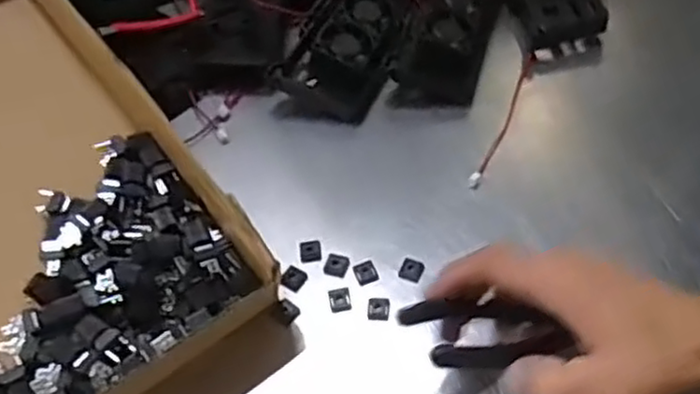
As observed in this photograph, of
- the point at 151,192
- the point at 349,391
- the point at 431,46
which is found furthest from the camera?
the point at 431,46

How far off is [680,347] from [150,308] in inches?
11.15

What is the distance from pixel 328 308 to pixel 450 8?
0.26m

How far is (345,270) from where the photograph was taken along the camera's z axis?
434mm

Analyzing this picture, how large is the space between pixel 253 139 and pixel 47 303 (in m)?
0.18

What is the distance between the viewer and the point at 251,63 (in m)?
0.54

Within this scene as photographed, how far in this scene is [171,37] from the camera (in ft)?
1.80

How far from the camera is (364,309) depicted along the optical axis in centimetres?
41.8

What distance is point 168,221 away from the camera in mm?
437

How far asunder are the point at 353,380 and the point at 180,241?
130 mm

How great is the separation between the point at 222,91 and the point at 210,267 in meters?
0.17

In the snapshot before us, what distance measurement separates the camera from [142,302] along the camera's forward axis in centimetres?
40.2

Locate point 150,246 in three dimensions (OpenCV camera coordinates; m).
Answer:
(-0.112, 0.030, 0.414)

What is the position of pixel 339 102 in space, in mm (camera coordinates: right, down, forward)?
(-5, -68, 516)

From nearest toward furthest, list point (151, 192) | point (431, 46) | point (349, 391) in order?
point (349, 391)
point (151, 192)
point (431, 46)

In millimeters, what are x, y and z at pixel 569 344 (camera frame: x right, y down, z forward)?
(101, 68, 302)

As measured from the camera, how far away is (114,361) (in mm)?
379

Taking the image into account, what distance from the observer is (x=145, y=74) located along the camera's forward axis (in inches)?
20.98

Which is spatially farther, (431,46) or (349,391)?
(431,46)

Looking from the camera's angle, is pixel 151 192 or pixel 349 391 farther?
pixel 151 192

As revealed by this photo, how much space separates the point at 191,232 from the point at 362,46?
200 millimetres

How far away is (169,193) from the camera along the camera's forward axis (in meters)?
0.44

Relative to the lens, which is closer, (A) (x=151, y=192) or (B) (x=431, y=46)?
(A) (x=151, y=192)
